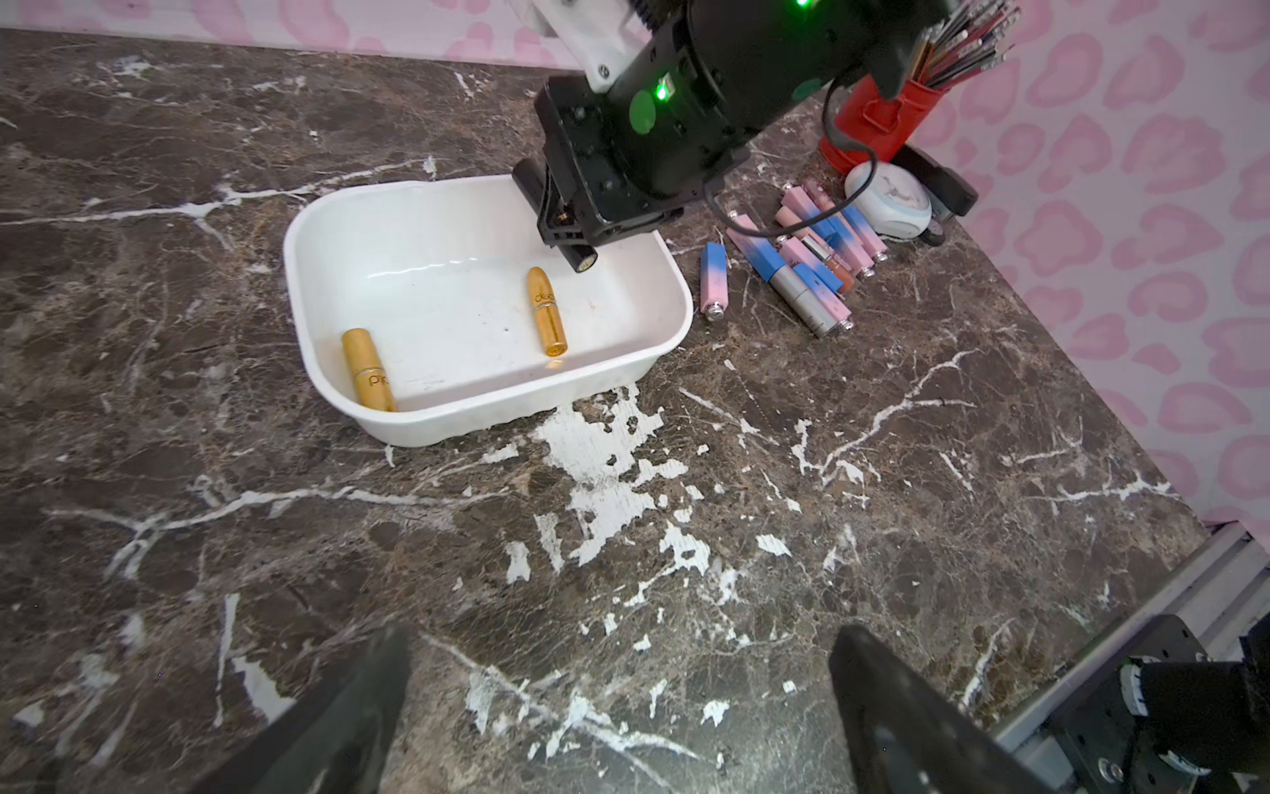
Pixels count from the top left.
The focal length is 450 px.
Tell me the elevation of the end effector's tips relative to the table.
Approximately 192 millimetres
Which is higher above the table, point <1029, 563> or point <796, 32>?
Point <796, 32>
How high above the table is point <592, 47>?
Approximately 188 millimetres
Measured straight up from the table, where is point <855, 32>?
Approximately 248 millimetres
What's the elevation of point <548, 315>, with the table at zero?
Approximately 19 millimetres
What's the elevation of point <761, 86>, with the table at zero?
Approximately 222 millimetres
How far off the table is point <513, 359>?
Approximately 0 millimetres
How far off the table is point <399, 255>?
Approximately 19 millimetres
